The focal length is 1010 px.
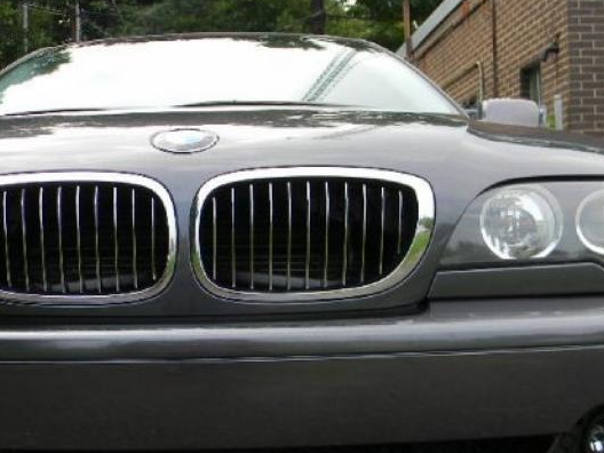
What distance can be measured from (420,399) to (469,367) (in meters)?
0.10

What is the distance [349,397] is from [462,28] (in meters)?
12.2

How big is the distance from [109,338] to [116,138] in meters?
0.50

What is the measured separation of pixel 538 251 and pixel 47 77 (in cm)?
188

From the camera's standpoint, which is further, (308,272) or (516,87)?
(516,87)

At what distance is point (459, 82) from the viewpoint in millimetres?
13712

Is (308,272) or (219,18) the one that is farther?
(219,18)

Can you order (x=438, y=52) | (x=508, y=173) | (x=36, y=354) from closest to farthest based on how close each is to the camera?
(x=36, y=354) → (x=508, y=173) → (x=438, y=52)

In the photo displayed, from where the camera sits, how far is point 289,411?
1664 mm

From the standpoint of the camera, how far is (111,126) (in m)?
2.15

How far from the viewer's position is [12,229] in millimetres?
1812

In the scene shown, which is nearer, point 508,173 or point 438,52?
point 508,173

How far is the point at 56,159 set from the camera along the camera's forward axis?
1.88m

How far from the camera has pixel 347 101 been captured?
2882 millimetres

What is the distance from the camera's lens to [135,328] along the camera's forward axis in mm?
1706

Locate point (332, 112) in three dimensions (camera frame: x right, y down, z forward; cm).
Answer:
(7, -27, 240)

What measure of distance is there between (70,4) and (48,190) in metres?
21.9

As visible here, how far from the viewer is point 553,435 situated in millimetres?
1773

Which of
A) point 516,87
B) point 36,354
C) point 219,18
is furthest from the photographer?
point 219,18

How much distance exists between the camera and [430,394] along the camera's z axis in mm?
1703

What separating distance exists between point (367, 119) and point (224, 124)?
1.10 ft

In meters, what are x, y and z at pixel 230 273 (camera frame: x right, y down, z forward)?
(-0.13, 0.09, 1.82)

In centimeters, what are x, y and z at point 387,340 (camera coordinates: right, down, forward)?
(14, 19, 171)
